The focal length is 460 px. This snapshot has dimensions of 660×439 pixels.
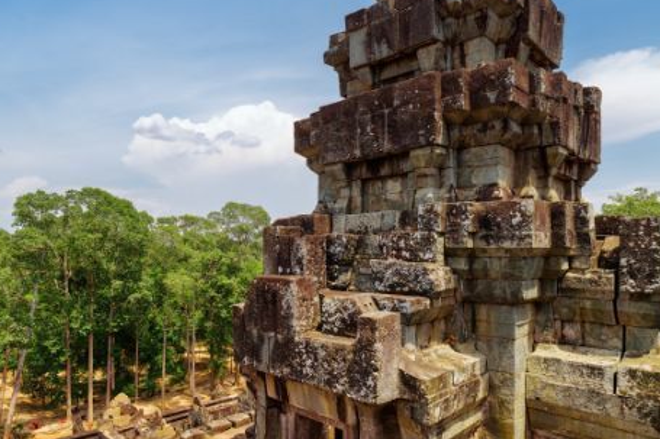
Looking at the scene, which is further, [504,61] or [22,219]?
[22,219]

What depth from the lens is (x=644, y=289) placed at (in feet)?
16.4

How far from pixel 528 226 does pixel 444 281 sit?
3.34ft

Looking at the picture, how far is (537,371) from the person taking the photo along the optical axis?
550 centimetres

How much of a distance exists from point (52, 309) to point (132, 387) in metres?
6.28

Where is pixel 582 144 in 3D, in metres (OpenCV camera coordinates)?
(3.38, -0.99, 6.79)

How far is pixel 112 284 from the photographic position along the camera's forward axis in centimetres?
1706

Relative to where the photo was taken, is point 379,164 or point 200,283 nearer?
point 379,164

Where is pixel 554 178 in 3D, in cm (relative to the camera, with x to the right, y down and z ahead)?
(294, -51, 657)

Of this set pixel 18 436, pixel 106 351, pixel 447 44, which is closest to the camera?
pixel 447 44

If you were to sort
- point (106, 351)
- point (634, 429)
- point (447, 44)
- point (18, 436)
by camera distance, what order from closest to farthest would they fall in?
point (634, 429) → point (447, 44) → point (18, 436) → point (106, 351)

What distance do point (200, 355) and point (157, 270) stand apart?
37.2 feet

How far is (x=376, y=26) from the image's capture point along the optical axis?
21.2 ft

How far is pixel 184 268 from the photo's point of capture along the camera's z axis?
20.5 metres

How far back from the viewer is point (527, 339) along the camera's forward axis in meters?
5.64

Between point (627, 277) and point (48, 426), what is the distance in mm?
21052

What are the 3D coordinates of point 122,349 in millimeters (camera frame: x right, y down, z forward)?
(-10419, 6560, 21543)

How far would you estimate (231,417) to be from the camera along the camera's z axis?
16.1 metres

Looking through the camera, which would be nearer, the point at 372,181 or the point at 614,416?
the point at 614,416

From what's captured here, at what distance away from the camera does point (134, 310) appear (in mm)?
18609

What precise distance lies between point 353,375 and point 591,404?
2.66 meters

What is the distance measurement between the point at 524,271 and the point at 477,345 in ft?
3.53

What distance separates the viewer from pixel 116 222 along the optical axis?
1743cm
